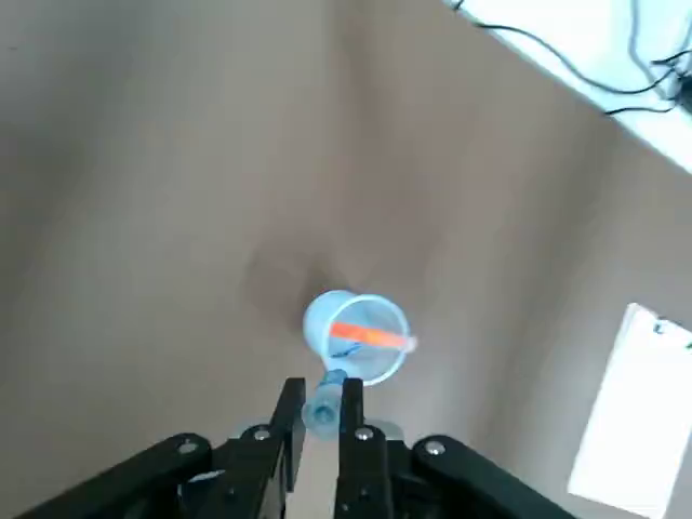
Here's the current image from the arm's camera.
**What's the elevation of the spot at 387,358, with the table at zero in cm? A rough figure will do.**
8cm

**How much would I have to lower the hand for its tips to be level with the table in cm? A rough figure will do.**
33cm

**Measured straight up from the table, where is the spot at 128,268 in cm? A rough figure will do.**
0cm

